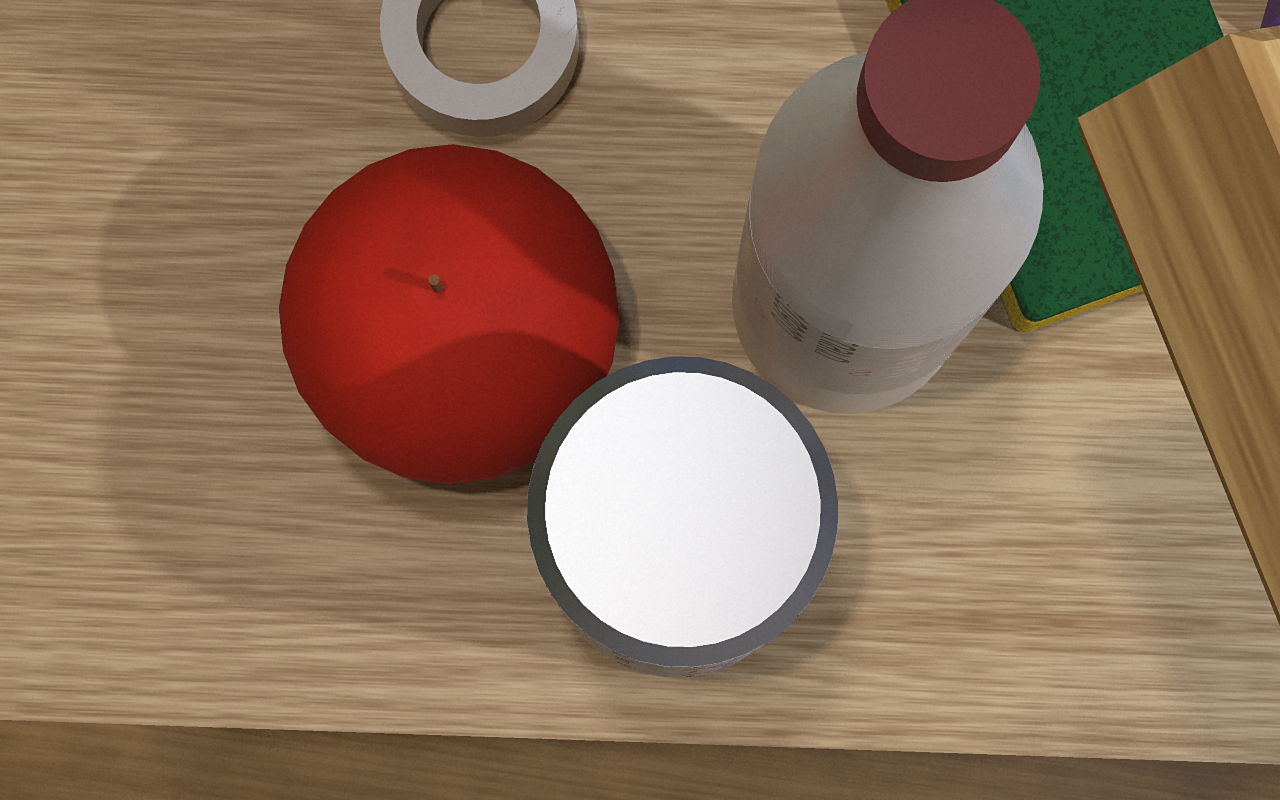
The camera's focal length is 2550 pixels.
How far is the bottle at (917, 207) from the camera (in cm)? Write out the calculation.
Actual span ~ 5.9 cm
Opposite edges: (754, 175), (1037, 231)
Span in pixels = sqrt((1037 - 754)**2 + (231 - 175)**2) = 288 px
Distance = focal length * actual span / span in pixels = 2550 * 5.9 / 288 = 52.2 cm
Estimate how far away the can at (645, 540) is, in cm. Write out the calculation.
Actual span ~ 6.6 cm
Opposite edges: (561, 608), (803, 415)
Span in pixels = sqrt((803 - 561)**2 + (608 - 415)**2) = 310 px
Distance = focal length * actual span / span in pixels = 2550 * 6.6 / 310 = 54.3 cm
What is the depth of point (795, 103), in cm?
52.2
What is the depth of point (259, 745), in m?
1.398
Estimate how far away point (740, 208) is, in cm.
66.8
